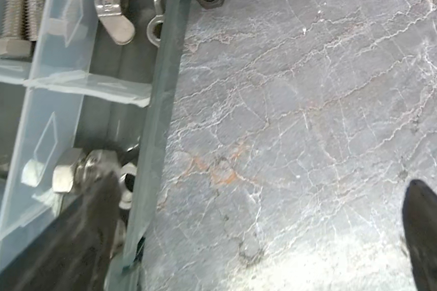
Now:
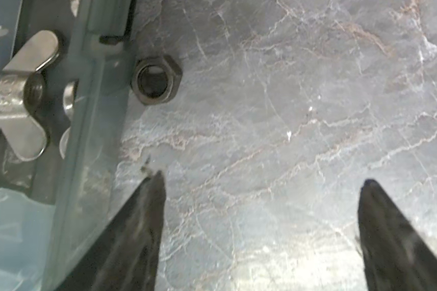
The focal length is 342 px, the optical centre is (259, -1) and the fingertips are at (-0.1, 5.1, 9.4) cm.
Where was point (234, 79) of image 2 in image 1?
out of view
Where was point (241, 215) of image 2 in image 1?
[271, 89]
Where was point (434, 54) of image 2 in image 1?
out of view
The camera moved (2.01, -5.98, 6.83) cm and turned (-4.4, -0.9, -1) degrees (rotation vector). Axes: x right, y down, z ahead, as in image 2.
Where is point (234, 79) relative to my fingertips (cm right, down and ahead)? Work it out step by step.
Same point in image 1: out of view, so can't triangulate
Estimated depth ≈ 17.0 cm
Right of the camera ≈ -1.2 cm
Down from the camera ≈ 3.7 cm
From the fingertips = (right, down, depth) − fingertips = (-1.2, 3.7, 17.0) − (-0.1, 5.1, 9.4) = (-1.1, -1.4, 7.6) cm
Is that point where the fingertips would close? no
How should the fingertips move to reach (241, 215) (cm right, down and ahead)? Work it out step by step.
Same point in image 1: (271, 89)
Lens distortion: small
Without the rotation = (271, 89) rotated by (4.4, 0.9, 1) degrees = (275, 62)
Disparity in y = 62 − 215 = -153 px
Pixels from centre = 62 − (-1) = 63 px
Depth = (focal length × move down − pixels from centre × move ahead) ÷ disparity = (342 × (-5.98) − 63 × 6.83) ÷ (-153) = (-2045.16 − 430.29) ÷ (-153) = -2475.45 ÷ (-153) = 16.2 cm
Right of the camera ≈ -0.9 cm
Down from the camera ≈ 9.6 cm
From the fingertips = (right, down, depth) − fingertips = (-0.9, 9.6, 16.2) − (-0.1, 5.1, 9.4) = (-0.8, 4.5, 6.8) cm
Is that point where the fingertips would close? no
